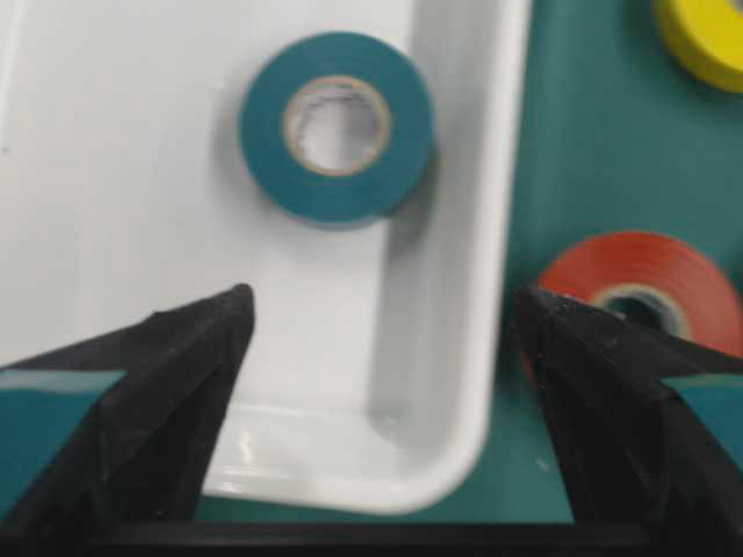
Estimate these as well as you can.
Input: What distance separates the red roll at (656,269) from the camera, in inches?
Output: About 10.2 in from the camera.
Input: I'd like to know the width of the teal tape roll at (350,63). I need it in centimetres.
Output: I'd put it at 6.9 cm.
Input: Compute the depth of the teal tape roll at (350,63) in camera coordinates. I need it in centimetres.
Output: Maybe 26.8 cm.
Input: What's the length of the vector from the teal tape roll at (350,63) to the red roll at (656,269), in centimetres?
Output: 13.0 cm or so.
